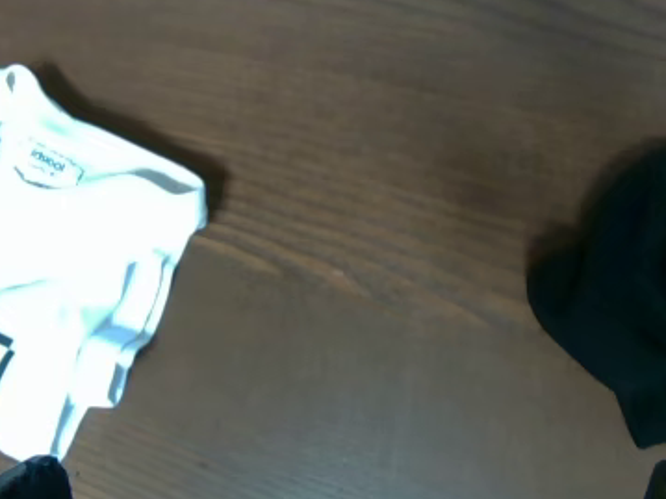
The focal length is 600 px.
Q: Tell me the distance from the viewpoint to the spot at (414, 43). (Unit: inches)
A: approximately 16.2 inches
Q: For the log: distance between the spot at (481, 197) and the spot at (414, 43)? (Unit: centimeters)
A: approximately 11.8 centimeters
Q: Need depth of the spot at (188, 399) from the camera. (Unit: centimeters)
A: approximately 38.0 centimeters
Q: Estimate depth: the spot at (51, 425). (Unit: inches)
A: approximately 14.4 inches
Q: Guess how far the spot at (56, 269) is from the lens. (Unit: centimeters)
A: approximately 38.3 centimeters
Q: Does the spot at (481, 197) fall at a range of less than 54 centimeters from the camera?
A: yes
